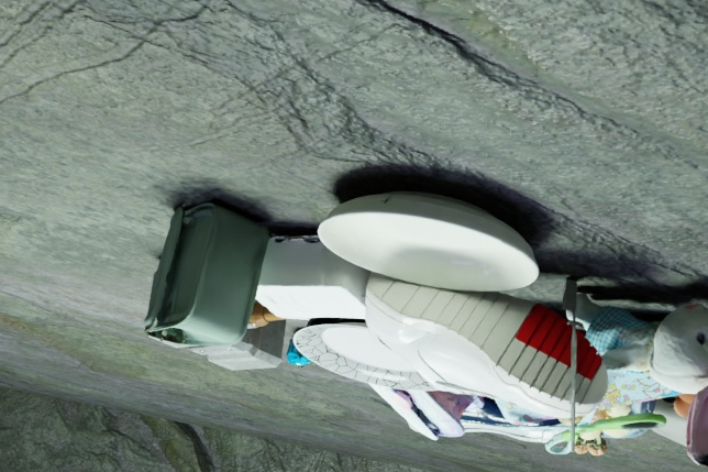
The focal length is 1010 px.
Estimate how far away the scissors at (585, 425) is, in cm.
104.4
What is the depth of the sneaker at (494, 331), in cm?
93.1
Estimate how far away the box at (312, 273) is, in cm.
97.2
